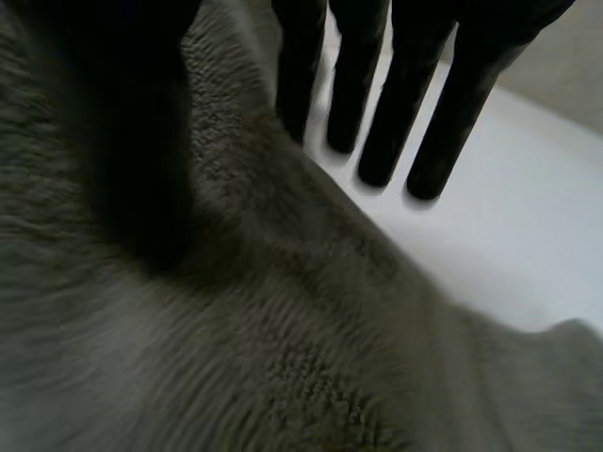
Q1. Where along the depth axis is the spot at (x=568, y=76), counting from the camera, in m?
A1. 0.581 m

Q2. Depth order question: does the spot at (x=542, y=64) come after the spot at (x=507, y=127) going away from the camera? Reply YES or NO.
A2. YES

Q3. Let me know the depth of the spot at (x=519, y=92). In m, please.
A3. 0.656 m

